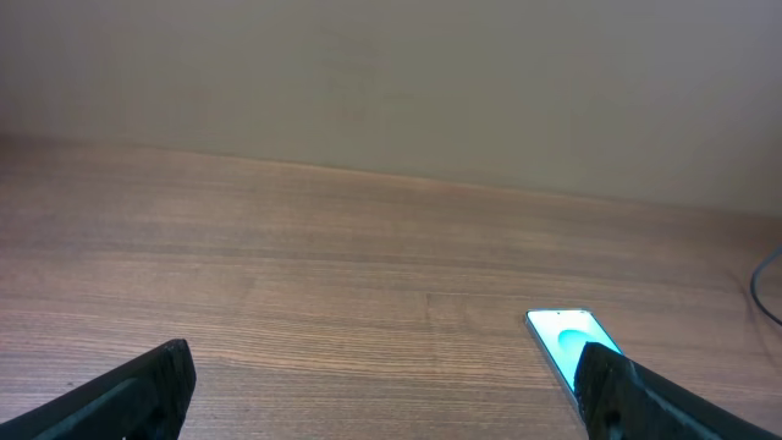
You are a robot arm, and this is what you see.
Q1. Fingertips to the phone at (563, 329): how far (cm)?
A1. About 31.3 cm

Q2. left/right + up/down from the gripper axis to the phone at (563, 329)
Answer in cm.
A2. Right 15.7 cm and down 17.4 cm

